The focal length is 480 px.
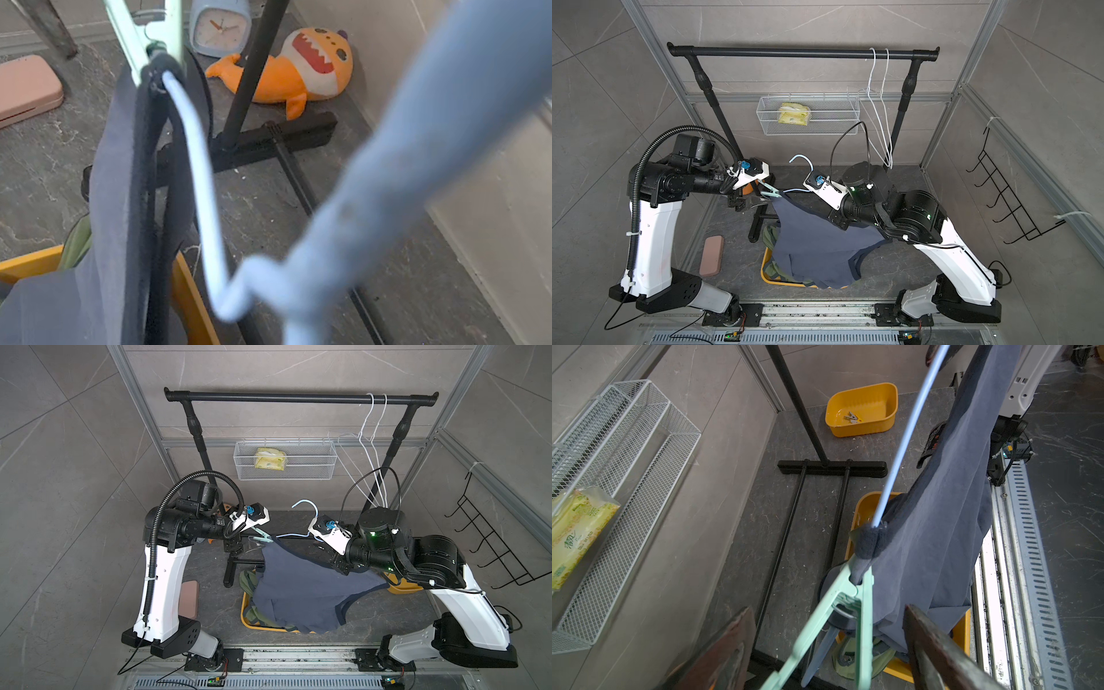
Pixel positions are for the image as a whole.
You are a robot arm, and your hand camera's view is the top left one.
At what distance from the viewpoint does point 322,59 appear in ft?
2.456

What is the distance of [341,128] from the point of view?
80.3cm

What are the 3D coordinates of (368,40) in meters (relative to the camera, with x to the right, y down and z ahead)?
(0.155, -0.204, 0.831)

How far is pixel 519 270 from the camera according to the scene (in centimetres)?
69.0

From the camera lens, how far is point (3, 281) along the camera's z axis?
45.2cm

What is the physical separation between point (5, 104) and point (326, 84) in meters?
0.444

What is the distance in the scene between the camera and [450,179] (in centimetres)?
7.9

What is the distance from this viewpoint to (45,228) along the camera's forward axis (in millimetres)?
552

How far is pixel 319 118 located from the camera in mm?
750

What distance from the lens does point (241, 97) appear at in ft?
1.947

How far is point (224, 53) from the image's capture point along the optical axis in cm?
78.3

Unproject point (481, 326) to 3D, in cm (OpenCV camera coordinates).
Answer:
(29.4, 20.8, 68.3)

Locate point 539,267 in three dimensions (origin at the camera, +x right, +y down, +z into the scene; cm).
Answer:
(36.4, 12.5, 66.6)
